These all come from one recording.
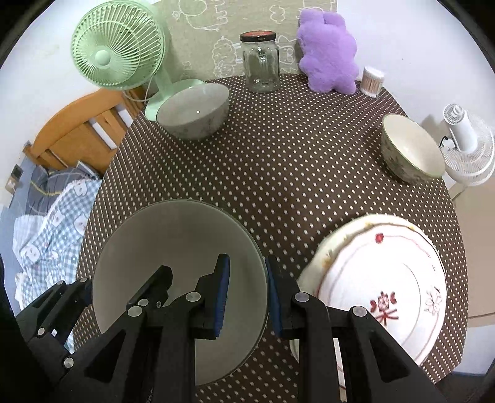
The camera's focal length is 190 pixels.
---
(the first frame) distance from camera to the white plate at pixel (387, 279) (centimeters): 15.5
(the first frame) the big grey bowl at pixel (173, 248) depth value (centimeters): 13.6
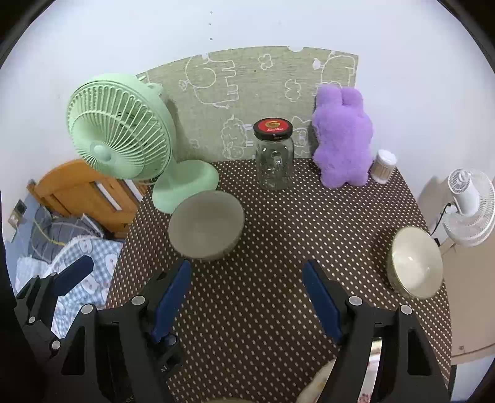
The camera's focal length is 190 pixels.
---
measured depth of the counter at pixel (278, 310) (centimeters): 25.8
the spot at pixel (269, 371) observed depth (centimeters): 20.0
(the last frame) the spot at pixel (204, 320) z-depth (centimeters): 25.8
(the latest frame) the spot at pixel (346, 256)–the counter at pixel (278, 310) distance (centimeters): 15.0
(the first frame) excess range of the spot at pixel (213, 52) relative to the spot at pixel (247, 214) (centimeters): 11.6
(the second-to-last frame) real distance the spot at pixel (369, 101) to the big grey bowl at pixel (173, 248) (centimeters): 49.4
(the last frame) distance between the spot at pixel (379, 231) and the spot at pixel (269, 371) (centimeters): 31.6
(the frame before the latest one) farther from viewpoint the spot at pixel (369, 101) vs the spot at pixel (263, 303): spot at pixel (369, 101)
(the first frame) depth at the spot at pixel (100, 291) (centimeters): 10.2
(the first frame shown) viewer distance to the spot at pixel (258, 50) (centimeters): 26.2
